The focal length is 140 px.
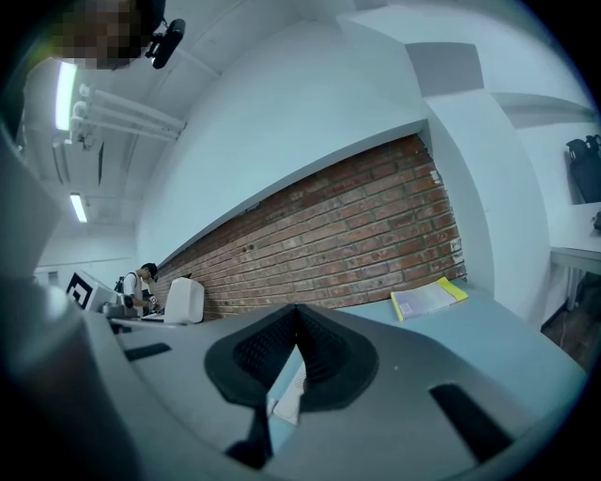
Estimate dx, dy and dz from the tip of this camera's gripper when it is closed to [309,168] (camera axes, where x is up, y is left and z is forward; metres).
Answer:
(0.349, -0.047, 0.474)

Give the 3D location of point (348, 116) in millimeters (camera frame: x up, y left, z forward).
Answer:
(491, -199, 463)

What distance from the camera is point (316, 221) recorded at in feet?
2.241

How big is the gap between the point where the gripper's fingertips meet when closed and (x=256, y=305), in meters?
0.906

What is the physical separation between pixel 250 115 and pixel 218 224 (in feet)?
2.428

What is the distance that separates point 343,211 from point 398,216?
0.243m

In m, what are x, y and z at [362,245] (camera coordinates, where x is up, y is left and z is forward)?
(-0.039, -0.278, 0.597)

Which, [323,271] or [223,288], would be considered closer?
[323,271]

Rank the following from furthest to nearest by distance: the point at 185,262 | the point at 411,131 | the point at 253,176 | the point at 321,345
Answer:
the point at 185,262 > the point at 253,176 > the point at 411,131 > the point at 321,345

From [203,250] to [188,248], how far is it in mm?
335

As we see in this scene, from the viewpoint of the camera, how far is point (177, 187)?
1106mm

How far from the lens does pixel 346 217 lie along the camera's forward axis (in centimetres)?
62.3

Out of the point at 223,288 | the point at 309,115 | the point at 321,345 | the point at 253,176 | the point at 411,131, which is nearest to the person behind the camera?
the point at 321,345

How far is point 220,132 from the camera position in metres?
0.801

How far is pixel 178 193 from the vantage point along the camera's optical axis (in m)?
1.080

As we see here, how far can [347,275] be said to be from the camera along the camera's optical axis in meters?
0.629

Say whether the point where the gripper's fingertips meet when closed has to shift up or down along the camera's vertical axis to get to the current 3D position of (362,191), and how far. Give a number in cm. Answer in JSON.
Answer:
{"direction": "up", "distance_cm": 25.7}

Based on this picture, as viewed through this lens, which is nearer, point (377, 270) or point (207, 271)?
point (377, 270)

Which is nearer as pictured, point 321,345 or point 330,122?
point 321,345

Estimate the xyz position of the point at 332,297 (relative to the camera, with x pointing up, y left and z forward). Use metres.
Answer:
(-0.299, -0.161, 0.659)

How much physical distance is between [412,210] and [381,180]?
0.186m

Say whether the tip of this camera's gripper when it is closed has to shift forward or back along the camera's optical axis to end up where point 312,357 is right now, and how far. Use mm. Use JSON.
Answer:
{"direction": "back", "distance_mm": 30}

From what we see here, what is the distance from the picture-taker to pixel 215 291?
106.6 centimetres

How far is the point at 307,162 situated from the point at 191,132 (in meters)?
1.434

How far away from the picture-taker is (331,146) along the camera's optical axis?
50.1cm

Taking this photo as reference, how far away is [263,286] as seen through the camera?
0.835 m

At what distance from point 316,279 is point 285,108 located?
89.2 cm
